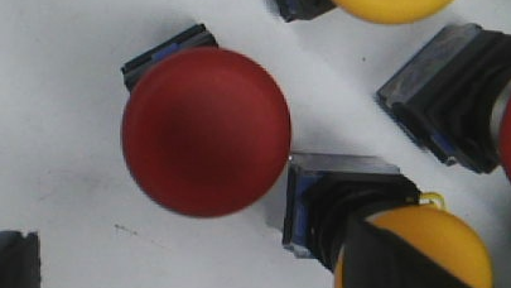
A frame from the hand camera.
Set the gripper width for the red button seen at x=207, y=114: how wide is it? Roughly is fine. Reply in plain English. A grasp on the red button seen at x=207, y=114 requires a jaw opening of about 0.04 metres.
